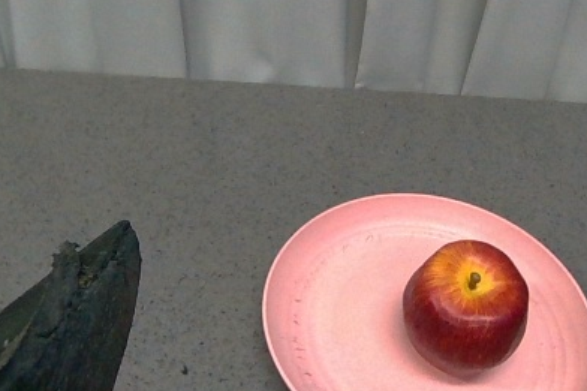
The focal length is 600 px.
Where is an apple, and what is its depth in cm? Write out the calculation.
Pixel: (466, 295)
Edge pixels: (421, 355), (513, 263)
Size in pixels = sqrt((513 - 421)^2 + (355 - 263)^2) = 130 px
True size ≈ 8.2 cm
Depth = focal length * true size / size in pixels = 600 * 8.2 / 130 = 37.8 cm
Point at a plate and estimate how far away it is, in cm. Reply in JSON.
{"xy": [346, 358], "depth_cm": 39.7}
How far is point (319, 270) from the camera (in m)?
0.453
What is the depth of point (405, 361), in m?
0.398
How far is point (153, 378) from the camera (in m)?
0.382
